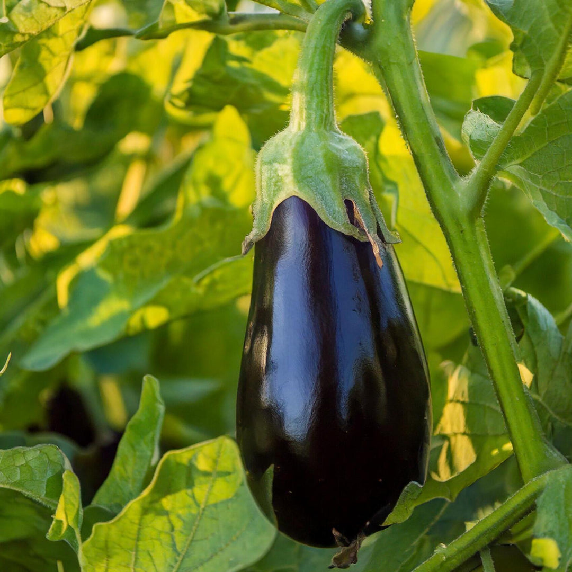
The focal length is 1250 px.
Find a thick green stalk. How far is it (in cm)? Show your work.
Pixel: (499, 344)
Edges: (459, 216), (537, 474)
Size in the image = √((537 - 459)² + (474 - 216)²) = 270 px
Actual size ≈ 11.5 cm
Distance = focal length × actual size / size in the image = 1250 × 11.5 / 270 = 53.2 cm
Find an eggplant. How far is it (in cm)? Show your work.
Pixel: (330, 382)
Edges: (305, 202), (339, 542)
Size in the image = √((339 - 305)² + (542 - 202)²) = 342 px
Actual size ≈ 14.5 cm
Distance = focal length × actual size / size in the image = 1250 × 14.5 / 342 = 53.0 cm
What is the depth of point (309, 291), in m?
0.523
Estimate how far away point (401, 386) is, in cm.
53.0
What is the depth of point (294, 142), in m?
0.536
